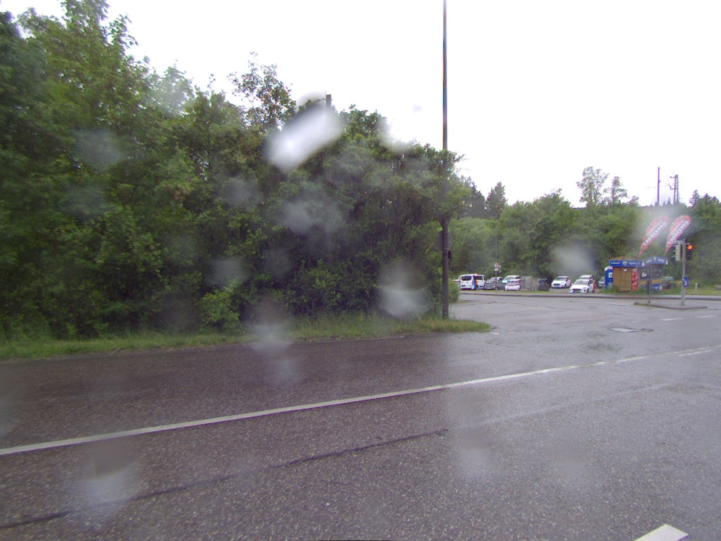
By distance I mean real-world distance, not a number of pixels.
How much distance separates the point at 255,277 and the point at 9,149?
19.1 ft

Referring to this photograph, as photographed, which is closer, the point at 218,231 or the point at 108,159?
the point at 108,159

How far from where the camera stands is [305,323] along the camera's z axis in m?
10.9

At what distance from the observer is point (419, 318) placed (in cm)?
1217

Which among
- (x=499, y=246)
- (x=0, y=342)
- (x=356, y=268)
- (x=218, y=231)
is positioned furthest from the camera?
(x=499, y=246)

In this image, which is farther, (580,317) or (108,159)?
(580,317)

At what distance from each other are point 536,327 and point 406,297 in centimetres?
385

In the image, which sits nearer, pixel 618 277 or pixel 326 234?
pixel 326 234

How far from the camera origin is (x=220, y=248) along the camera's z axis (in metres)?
10.8

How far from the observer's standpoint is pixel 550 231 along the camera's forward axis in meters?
63.5

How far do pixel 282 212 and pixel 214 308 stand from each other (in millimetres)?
3669

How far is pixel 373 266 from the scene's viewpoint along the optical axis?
13745 millimetres

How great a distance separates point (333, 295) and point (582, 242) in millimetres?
58057

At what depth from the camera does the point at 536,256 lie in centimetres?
6895

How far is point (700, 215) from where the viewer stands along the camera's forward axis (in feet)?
180

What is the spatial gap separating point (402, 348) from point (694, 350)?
6.54 metres

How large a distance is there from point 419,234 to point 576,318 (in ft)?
23.7

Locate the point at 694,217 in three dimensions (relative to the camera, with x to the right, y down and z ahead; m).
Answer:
(41.40, -6.30, 55.41)

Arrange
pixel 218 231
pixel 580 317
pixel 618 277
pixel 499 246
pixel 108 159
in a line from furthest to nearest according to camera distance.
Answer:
pixel 499 246 > pixel 618 277 > pixel 580 317 > pixel 218 231 > pixel 108 159

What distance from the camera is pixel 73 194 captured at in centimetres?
914

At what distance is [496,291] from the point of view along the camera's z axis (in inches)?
1709

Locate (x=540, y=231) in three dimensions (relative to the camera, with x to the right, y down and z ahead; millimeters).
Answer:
(26427, -5432, 65413)

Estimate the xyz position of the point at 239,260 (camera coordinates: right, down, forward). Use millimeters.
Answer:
(-3343, -266, 12247)
